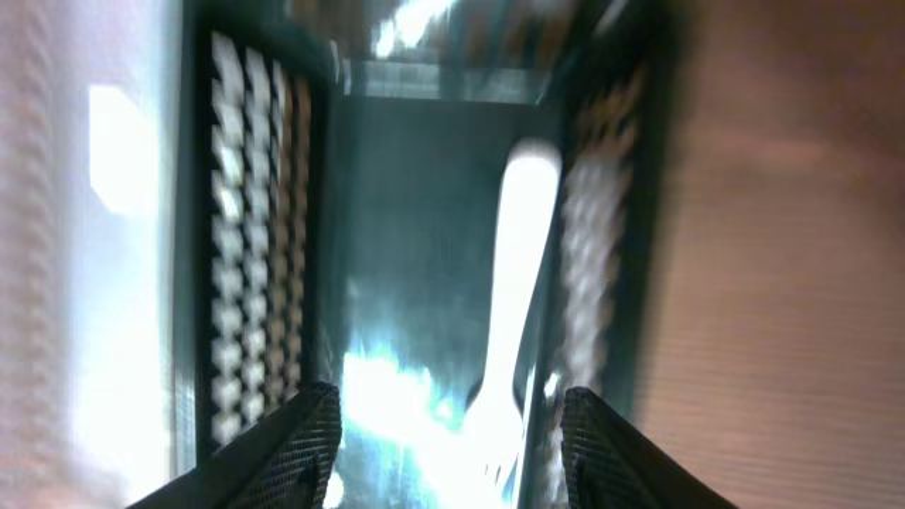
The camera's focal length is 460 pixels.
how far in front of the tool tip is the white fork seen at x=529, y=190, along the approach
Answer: 11.9 cm.
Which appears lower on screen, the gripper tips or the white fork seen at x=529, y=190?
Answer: The gripper tips.
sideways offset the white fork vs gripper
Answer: 3.4 cm right.
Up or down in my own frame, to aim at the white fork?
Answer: Up.
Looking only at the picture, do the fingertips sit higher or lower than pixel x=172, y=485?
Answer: Higher.
